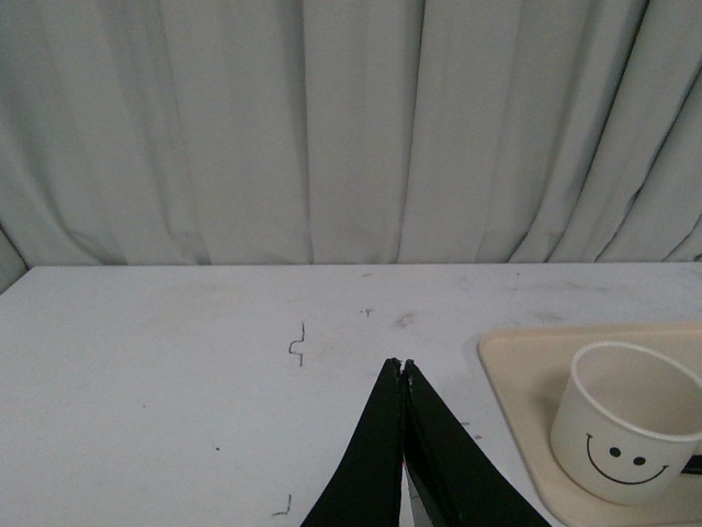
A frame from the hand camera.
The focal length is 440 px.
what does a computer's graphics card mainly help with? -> rendering images and video
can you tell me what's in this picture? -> a black gripper points over a scuffed white tabletop, with a white smiley-face mug on a beige tray to the right and a pale grey curtain behind.
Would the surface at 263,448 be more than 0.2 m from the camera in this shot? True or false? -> true
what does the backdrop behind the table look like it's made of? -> it looks like it's made of fabric.
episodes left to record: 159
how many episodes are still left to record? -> 159 episodes
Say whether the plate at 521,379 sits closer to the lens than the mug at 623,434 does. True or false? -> false
